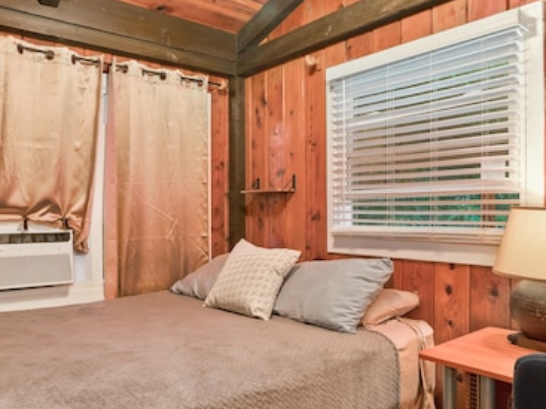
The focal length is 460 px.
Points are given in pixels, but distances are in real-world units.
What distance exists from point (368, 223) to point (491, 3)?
3.88ft

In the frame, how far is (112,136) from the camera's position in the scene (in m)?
2.81

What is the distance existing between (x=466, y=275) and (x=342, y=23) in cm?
151

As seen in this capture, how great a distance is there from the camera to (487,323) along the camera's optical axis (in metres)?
2.07

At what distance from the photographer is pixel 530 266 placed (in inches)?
62.8

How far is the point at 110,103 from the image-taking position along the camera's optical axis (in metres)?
2.81

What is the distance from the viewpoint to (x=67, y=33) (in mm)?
2549

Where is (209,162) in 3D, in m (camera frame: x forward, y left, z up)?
(3.21, 0.45, 0.29)

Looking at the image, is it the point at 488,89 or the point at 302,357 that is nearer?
the point at 302,357

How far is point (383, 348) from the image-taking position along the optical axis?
1.91 m

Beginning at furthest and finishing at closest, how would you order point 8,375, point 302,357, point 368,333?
1. point 368,333
2. point 302,357
3. point 8,375

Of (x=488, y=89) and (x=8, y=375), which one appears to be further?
(x=488, y=89)

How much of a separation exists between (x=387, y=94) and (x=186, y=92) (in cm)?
133

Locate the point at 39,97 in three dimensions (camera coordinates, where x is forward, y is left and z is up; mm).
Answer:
(2466, 1292, 592)

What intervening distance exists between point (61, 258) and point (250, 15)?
79.4 inches

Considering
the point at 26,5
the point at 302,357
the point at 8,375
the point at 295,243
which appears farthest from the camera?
the point at 295,243

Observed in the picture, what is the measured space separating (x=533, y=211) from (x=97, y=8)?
97.0 inches

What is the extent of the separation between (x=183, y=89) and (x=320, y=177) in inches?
43.2

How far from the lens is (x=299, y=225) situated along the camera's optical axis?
2962mm

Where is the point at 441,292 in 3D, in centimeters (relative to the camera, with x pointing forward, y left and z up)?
(224, -79, -42)

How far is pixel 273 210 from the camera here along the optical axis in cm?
315

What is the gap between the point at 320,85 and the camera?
2.84 metres
